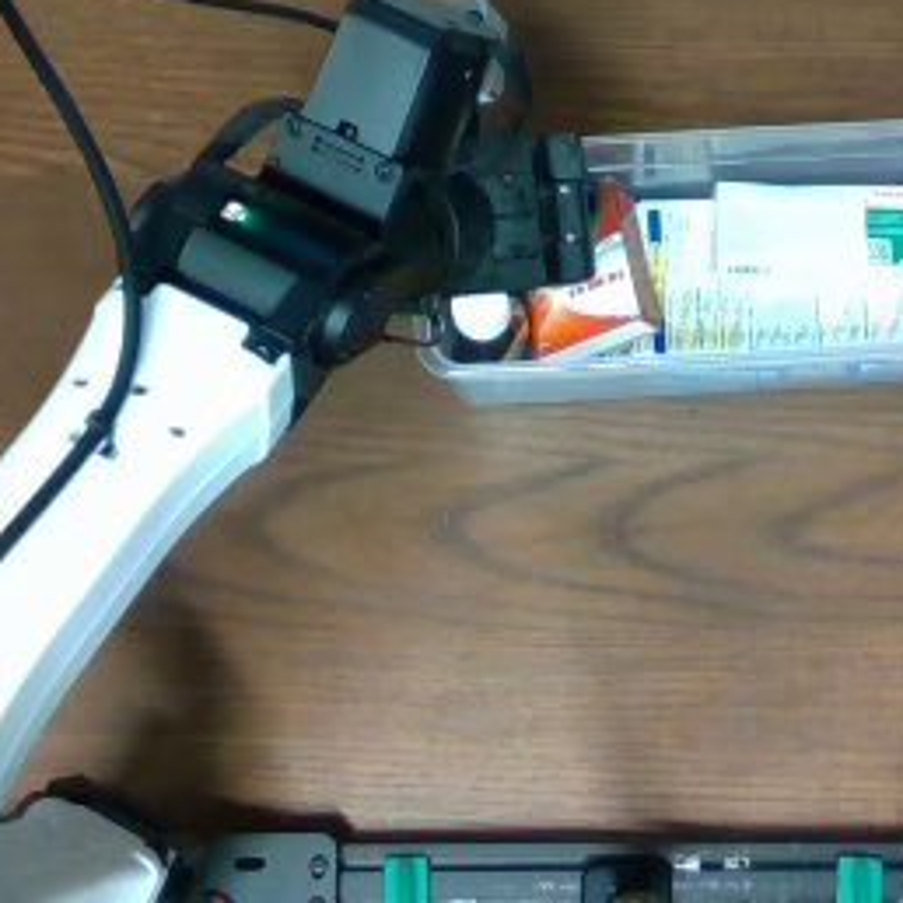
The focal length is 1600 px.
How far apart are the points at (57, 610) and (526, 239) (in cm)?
28.7
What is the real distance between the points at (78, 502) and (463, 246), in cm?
23.3
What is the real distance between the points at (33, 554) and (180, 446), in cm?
5.4
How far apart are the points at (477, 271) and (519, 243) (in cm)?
2.3
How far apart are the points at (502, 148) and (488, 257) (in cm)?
4.7
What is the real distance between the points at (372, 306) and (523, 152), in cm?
15.0
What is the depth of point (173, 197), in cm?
53.2
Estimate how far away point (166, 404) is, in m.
0.49
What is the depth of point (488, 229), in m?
0.68
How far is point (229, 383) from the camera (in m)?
0.49
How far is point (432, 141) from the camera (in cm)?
58.9
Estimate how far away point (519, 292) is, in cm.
68.3
